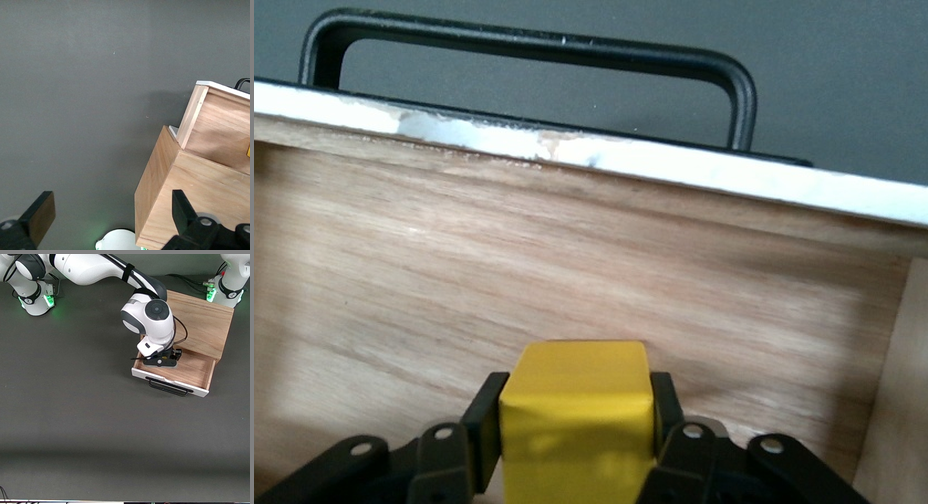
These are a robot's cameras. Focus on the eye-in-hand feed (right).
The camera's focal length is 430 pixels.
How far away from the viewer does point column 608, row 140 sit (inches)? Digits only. 4.3
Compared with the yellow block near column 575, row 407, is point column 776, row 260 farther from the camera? yep
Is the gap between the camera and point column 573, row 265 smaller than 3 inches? nope
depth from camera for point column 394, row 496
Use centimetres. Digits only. 10.5
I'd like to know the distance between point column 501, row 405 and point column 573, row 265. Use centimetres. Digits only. 7.1
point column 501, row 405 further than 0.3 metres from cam nope
